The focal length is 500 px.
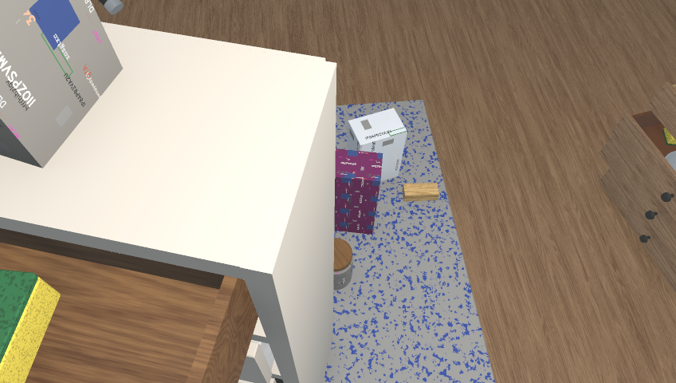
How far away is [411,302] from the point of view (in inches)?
36.55

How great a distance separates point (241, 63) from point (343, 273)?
0.588 m

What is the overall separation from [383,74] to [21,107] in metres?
1.994

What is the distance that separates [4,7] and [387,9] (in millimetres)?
2342

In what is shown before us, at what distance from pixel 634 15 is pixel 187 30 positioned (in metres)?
2.141

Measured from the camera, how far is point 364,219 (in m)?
0.952

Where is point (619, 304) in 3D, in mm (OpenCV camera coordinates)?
(921, 369, 1620)

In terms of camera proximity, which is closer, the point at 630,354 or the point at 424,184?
the point at 424,184

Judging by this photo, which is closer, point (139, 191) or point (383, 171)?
point (139, 191)

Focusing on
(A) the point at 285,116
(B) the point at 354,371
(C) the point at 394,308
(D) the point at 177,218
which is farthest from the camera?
(C) the point at 394,308

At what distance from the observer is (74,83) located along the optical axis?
0.293 metres

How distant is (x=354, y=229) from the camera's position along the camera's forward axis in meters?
0.992

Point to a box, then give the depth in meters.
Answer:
[379, 139], 0.939 meters

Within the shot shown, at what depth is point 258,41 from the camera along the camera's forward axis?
7.447 feet

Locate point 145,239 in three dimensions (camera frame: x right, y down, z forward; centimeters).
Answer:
(-10.3, 2.6, 26.5)

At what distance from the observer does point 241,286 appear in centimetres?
30.7

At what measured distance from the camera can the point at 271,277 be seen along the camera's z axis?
0.848 feet

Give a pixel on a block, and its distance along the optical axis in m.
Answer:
[420, 191], 1.031 m

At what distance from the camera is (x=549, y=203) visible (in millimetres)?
1825
